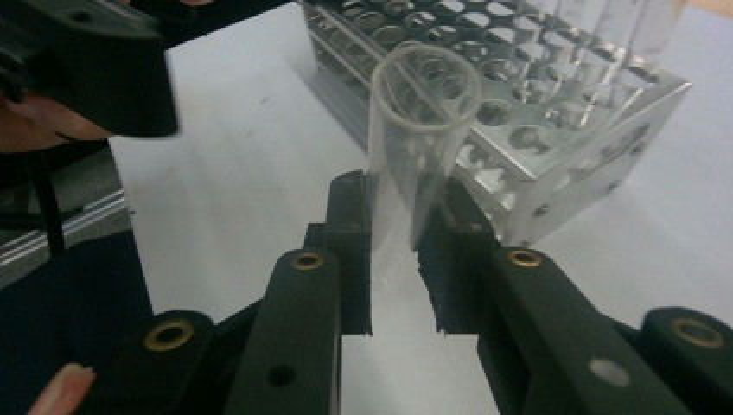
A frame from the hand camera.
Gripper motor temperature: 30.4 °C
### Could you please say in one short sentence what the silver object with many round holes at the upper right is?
It is a metal test tube rack.

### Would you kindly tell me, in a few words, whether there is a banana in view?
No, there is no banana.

### For this image, determine the depth of the metal rack at (535, 111). I need it in inches. Digits only.
6.9

### Depth reading at the spot at pixel (635, 346)? I need it in inches. Digits only.
2.5

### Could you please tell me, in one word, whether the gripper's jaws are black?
Yes

### Tell me how far into the scene the spot at pixel (362, 82) sits, measured from the camera. I need it in inches. Digits only.
10.4

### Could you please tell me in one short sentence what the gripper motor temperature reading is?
The gripper motor temperature is 30.4 °C.

